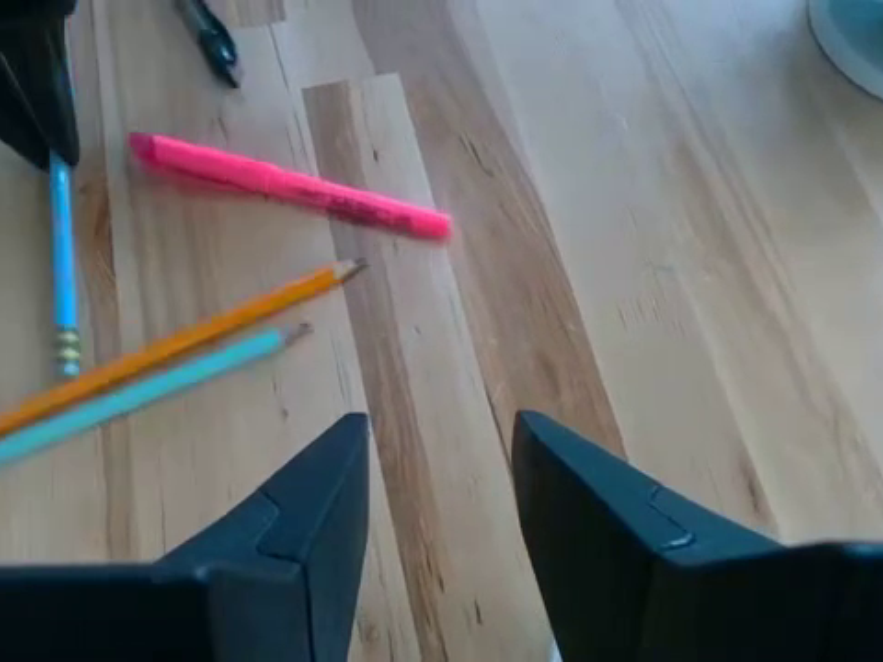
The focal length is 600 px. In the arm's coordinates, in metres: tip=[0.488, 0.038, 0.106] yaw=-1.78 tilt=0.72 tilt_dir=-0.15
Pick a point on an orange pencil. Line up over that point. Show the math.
Orange pencil: at (129, 366)
Spot straight below the gripper: (425, 494)
Gap right in the image: about -0.110 m
Gap up in the image: about 0.046 m
Image right, in the arm's axes = (cos(yaw), sin(yaw)) = (cos(-1.78), sin(-1.78)) = (-0.208, -0.978)
Image up, in the arm's axes = (-sin(yaw), cos(yaw)) = (0.978, -0.208)
Move = gap right * image right + gap up * image up = -0.110 * (-0.208, -0.978) + 0.046 * (0.978, -0.208) = (0.068, 0.098) m
Target = tip + move = (0.488, 0.038) + (0.068, 0.098) = (0.556, 0.136) m
Distance to move = sqrt(0.068^2 + 0.098^2) = 0.119 m
Lined up before moving (within 0.02 m)? 0.119 >= 0.02, so no
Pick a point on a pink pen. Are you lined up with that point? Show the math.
Pink pen: at (223, 168)
Spot straight below the gripper: (425, 494)
Gap right in the image: about -0.080 m
Gap up in the image: about 0.129 m
Image right, in the arm's axes = (cos(yaw), sin(yaw)) = (cos(-1.78), sin(-1.78)) = (-0.208, -0.978)
Image up, in the arm's axes = (-sin(yaw), cos(yaw)) = (0.978, -0.208)
Move = gap right * image right + gap up * image up = -0.080 * (-0.208, -0.978) + 0.129 * (0.978, -0.208) = (0.143, 0.051) m
Target = tip + move = (0.488, 0.038) + (0.143, 0.051) = (0.631, 0.089) m
Distance to move = sqrt(0.143^2 + 0.051^2) = 0.152 m
Lined up (within 0.02 m)? 0.152 >= 0.02, so no
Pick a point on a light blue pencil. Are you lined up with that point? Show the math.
Light blue pencil: at (68, 352)
Spot straight below the gripper: (425, 494)
Gap right in the image: about -0.135 m
Gap up in the image: about 0.052 m
Image right, in the arm's axes = (cos(yaw), sin(yaw)) = (cos(-1.78), sin(-1.78)) = (-0.208, -0.978)
Image up, in the arm's axes = (-sin(yaw), cos(yaw)) = (0.978, -0.208)
Move = gap right * image right + gap up * image up = -0.135 * (-0.208, -0.978) + 0.052 * (0.978, -0.208) = (0.079, 0.121) m
Target = tip + move = (0.488, 0.038) + (0.079, 0.121) = (0.567, 0.159) m
Distance to move = sqrt(0.079^2 + 0.121^2) = 0.145 m
Lined up (within 0.02 m)? 0.145 >= 0.02, so no
